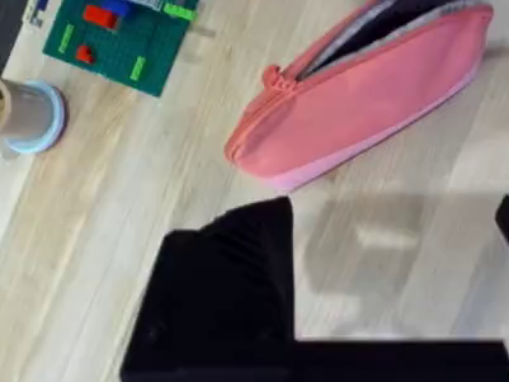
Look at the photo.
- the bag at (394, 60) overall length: 217 millimetres
